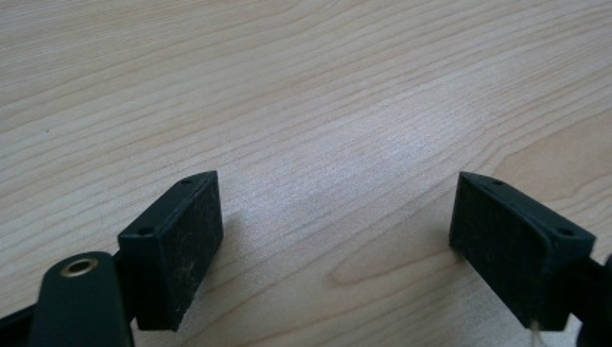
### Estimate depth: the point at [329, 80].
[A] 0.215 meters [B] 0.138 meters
B

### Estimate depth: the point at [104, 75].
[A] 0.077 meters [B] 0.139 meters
B

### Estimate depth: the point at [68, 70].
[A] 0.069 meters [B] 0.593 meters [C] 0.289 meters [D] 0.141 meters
D

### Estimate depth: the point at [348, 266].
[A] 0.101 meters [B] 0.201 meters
A

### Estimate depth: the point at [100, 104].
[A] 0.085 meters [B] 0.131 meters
B

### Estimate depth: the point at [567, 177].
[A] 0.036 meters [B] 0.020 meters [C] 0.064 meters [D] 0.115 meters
D

